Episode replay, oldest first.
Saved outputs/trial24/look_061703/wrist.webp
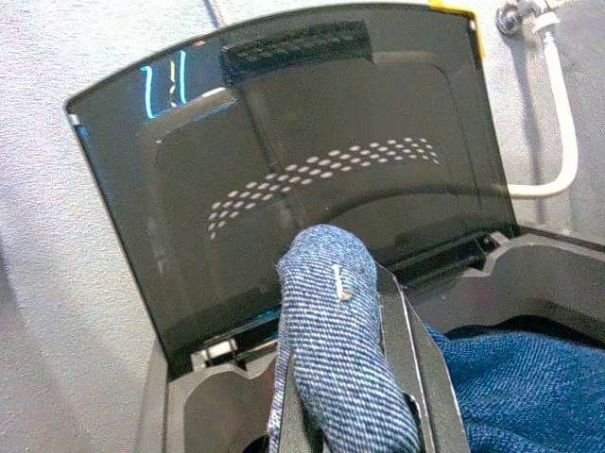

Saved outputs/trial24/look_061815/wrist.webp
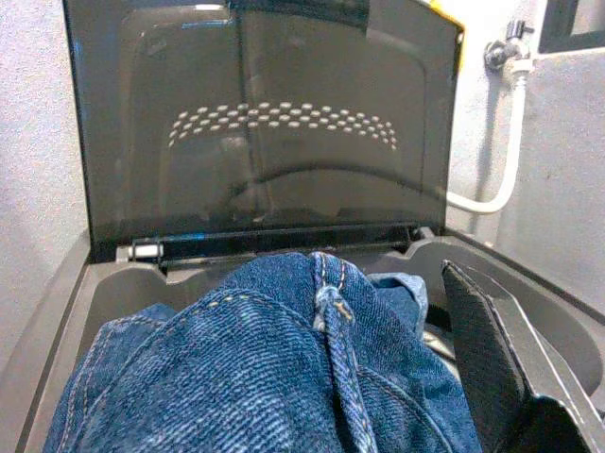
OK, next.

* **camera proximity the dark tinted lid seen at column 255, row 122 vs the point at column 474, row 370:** point at column 474, row 370
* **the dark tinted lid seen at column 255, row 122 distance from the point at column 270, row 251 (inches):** 5.6
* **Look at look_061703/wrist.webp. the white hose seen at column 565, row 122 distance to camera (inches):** 22.9
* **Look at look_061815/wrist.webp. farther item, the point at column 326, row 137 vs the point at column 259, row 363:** point at column 326, row 137
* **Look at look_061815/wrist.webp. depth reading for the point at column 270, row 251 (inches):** 17.3
